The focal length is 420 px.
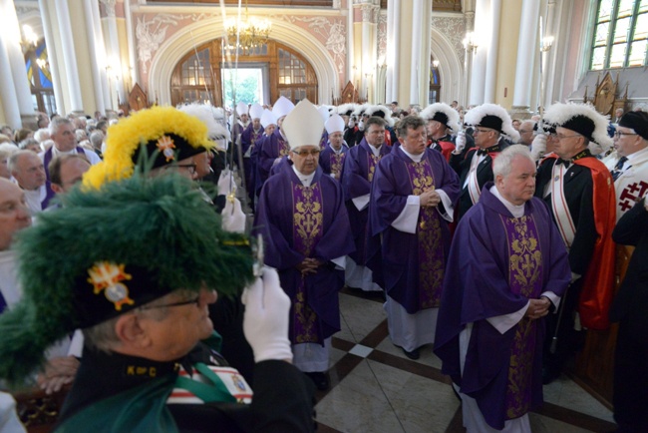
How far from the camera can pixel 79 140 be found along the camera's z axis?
6.84 metres

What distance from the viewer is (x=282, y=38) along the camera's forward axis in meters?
20.9

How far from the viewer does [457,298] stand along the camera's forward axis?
9.14ft

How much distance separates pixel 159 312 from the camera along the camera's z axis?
3.36 feet

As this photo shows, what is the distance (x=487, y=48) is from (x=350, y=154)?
15.7 feet

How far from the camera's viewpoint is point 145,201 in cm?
98

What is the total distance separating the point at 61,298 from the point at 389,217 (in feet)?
10.4

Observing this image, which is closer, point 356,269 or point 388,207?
point 388,207

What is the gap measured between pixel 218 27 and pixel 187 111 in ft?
64.2

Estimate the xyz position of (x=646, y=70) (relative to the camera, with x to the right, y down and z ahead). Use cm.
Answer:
(1285, -582, 1662)

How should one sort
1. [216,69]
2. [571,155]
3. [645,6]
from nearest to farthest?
[571,155] < [645,6] < [216,69]

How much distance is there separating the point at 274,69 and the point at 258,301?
22.5 meters

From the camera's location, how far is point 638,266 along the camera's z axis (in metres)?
2.52

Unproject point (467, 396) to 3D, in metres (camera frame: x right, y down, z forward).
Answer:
(0.96, 1.20, 2.79)

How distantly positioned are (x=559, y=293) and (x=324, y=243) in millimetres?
1654

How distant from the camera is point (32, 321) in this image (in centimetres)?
93

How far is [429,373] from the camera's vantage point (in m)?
3.55

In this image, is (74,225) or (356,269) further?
(356,269)

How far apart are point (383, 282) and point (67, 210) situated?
3583mm

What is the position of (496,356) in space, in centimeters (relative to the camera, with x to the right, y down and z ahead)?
(107, 86, 258)

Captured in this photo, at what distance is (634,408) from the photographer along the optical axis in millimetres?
2633

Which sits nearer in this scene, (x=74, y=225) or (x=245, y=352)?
(x=74, y=225)

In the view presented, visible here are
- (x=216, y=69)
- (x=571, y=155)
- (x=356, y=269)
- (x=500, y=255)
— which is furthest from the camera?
(x=216, y=69)
